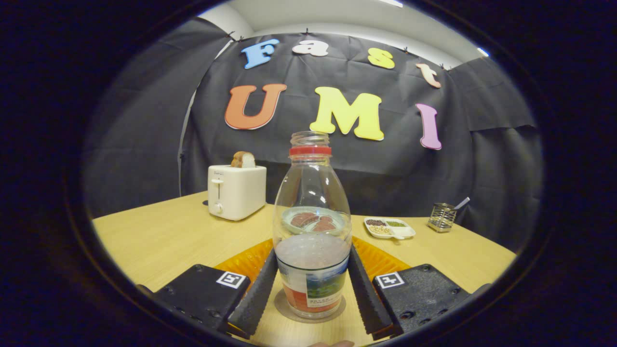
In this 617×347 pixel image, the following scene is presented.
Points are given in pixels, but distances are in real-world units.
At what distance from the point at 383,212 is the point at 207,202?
72.3 centimetres

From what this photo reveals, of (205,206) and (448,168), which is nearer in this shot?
(205,206)

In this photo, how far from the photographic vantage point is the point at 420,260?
22.8cm

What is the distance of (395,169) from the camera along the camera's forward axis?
0.637 meters

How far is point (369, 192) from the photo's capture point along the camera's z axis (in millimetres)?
638

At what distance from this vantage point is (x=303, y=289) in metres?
0.094

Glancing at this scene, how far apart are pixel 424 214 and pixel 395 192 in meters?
0.245

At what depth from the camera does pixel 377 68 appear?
0.631 m

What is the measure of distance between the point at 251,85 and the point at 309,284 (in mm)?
921

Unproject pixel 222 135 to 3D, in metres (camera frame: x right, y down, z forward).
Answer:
(-0.437, -0.243, 0.645)

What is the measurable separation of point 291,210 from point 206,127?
82.9 cm

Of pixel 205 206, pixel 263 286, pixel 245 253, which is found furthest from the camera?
pixel 205 206

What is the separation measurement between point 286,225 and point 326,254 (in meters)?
0.036

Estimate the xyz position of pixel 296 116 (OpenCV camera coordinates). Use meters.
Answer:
(-0.074, -0.316, 0.642)

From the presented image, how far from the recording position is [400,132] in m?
0.636

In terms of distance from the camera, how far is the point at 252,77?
2.106 feet

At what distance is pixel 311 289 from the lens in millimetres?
93

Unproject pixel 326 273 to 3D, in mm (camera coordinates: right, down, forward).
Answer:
(9, 76, 93)

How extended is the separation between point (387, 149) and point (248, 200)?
60.0 cm

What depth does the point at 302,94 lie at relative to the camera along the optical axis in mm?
644

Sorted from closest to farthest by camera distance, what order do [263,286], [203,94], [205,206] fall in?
[263,286] → [205,206] → [203,94]

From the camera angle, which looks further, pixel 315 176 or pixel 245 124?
pixel 245 124

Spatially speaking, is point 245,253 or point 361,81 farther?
point 361,81
